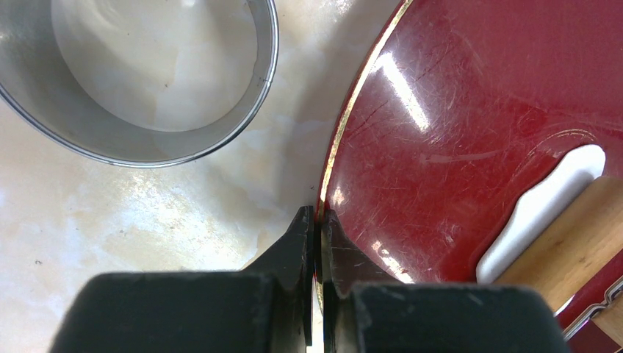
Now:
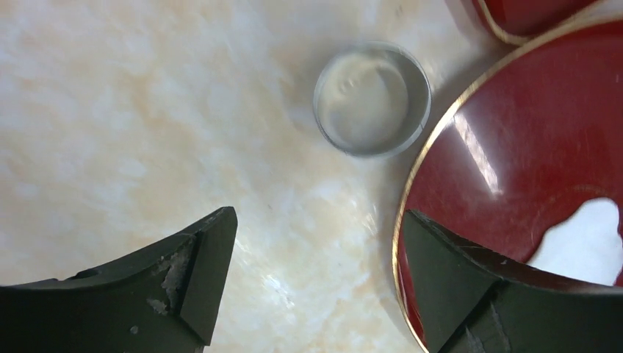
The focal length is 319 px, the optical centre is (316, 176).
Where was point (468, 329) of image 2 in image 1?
on the gripper
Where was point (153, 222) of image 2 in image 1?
out of view
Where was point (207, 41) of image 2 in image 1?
out of view
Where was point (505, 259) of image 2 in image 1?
on the gripper
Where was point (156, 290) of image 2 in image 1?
on the gripper
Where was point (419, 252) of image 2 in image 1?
on the gripper
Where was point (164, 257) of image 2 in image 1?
on the gripper
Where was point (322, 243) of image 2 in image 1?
hidden
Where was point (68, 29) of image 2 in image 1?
out of view
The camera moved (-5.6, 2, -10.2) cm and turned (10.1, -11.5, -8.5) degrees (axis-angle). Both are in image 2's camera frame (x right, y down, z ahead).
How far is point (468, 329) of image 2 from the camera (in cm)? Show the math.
In image 1: it moves with the camera, so can't triangulate
Estimated depth ~ 8.0 cm
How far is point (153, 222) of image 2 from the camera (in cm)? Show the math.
In image 1: out of view, so can't triangulate
Estimated depth ~ 24.4 cm
